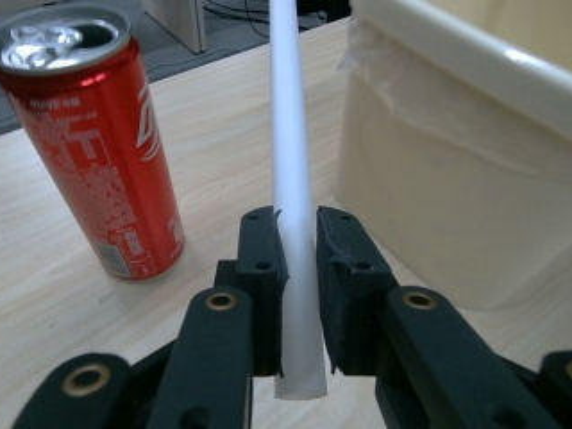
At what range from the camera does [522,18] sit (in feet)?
0.885

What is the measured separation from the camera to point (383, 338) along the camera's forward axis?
0.250 ft

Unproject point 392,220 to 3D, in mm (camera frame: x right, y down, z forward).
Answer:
(67, 4, 249)

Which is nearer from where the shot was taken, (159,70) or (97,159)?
(97,159)

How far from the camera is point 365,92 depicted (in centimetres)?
21.1

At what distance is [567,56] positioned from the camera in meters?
0.260

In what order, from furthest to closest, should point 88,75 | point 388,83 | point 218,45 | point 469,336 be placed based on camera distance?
point 218,45, point 388,83, point 88,75, point 469,336

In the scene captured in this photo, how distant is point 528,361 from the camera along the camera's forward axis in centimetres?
22.5

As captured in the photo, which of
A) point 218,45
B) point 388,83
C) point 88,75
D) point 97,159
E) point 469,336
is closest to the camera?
point 469,336

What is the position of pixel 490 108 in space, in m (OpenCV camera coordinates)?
(0.082, -0.043, 0.159)

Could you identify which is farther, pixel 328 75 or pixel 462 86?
pixel 328 75

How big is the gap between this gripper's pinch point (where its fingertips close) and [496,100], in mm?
102

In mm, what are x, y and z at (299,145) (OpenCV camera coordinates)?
(5, -24, 137)

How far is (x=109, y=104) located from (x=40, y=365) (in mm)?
152

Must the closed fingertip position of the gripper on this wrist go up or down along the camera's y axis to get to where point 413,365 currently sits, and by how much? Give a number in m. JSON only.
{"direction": "down", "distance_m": 0.017}

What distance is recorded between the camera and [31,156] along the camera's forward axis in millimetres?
308

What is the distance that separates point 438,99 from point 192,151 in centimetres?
20.8

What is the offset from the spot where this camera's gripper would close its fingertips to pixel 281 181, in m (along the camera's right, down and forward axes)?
(-0.006, -0.017, 0.012)

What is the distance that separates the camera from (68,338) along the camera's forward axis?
0.213 m

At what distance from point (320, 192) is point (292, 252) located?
0.663 feet

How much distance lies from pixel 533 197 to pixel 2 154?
1.213 feet

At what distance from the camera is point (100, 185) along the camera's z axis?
171mm

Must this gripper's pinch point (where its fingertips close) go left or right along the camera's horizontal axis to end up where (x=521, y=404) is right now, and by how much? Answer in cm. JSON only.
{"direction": "right", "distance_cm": 2.5}

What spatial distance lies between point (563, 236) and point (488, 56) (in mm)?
90

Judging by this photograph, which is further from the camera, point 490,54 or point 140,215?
point 140,215

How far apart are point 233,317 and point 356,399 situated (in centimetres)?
16.7

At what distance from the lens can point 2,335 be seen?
0.695ft
